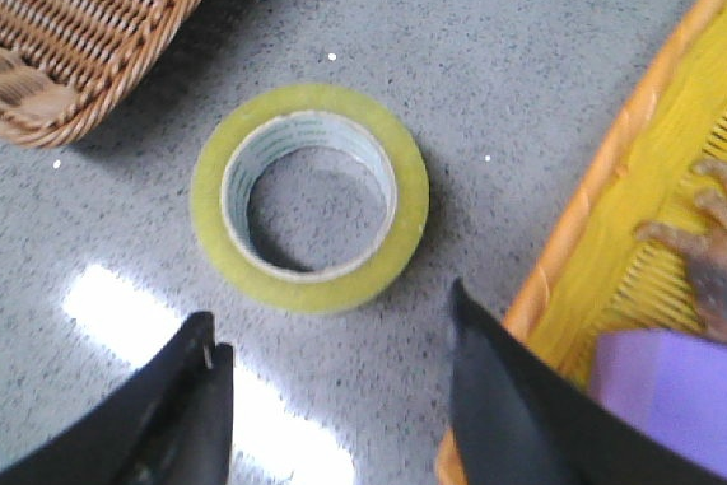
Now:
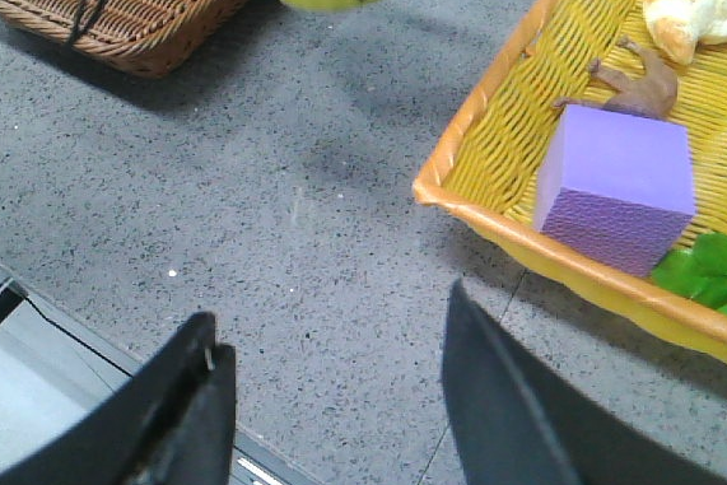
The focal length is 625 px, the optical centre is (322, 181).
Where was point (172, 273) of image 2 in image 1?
hidden
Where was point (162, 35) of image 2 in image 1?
[97, 110]
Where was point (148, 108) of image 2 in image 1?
[95, 161]
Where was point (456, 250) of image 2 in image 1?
hidden
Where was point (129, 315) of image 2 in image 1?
hidden
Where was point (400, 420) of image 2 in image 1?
out of view
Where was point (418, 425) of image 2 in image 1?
out of view
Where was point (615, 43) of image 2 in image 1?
out of view
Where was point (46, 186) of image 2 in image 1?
out of view
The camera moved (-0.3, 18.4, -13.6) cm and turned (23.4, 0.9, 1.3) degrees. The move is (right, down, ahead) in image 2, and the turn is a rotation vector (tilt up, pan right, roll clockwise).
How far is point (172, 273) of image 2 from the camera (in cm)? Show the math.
Same point in image 1: hidden, so can't triangulate
Depth ≈ 37.3 cm
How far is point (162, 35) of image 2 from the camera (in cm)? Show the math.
Same point in image 1: (97, 110)
Lens distortion: small
With the camera's turn undone = (97, 110) rotated by (-23.4, -0.9, -1.3) degrees = (78, 377)
Parallax in y = 377 - 35 = 342 px
Pixels from centre = 377 - 181 = 196 px
Depth = (focal length · move down - pixels from centre · move ahead) / parallax = (625 · 18.4 - 196 · (-13.6)) / 342 = (11500 - (-2665.6)) / 342 = 14165.6 / 342 = 41.4 cm
